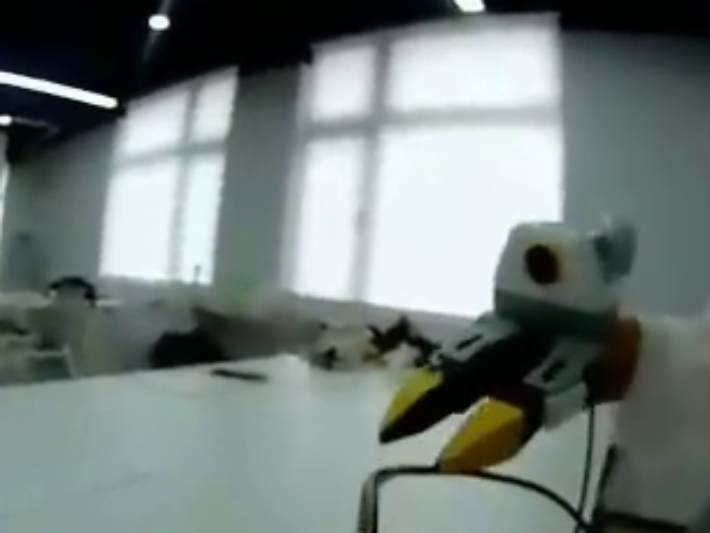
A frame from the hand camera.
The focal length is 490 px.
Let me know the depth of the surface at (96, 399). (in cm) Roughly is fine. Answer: Approx. 99 centimetres.
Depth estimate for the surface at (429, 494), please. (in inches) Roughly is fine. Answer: Approx. 27 inches.
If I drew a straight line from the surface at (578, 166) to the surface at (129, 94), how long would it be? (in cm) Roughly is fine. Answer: Approx. 394 centimetres.
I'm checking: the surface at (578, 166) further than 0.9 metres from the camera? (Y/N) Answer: Y.
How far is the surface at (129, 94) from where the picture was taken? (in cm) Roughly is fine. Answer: Approx. 420 centimetres.
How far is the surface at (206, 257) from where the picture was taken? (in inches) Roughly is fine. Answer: Approx. 140 inches.
